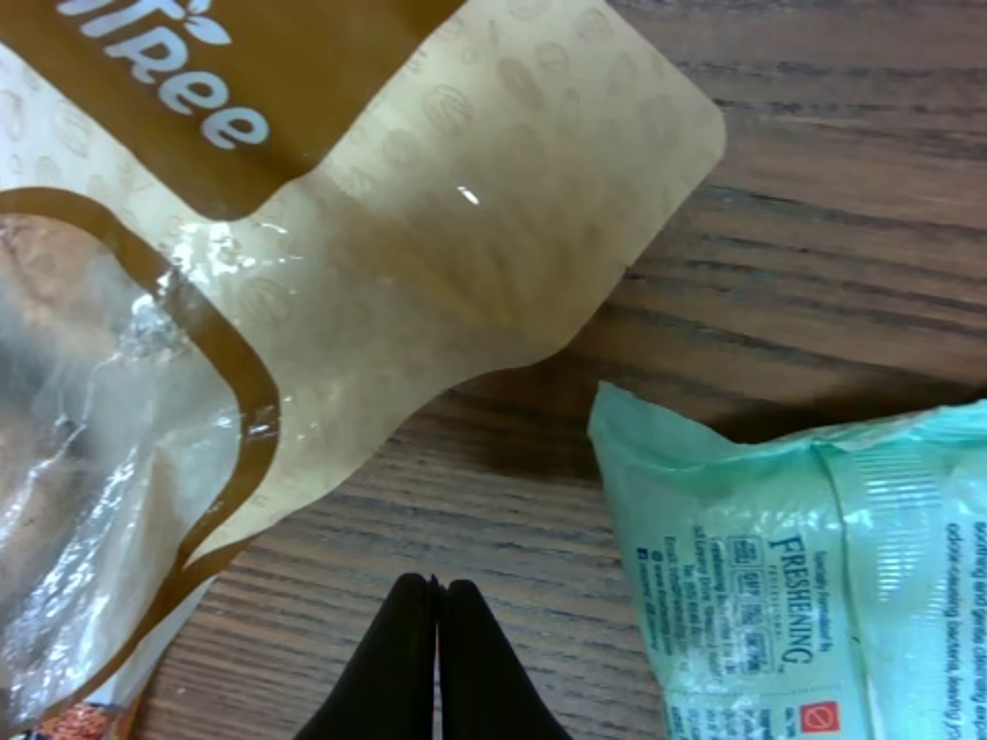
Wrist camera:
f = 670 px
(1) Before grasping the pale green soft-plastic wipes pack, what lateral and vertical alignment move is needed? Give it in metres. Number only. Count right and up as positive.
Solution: 0.057, 0.011
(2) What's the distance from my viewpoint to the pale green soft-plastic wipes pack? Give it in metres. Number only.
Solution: 0.088
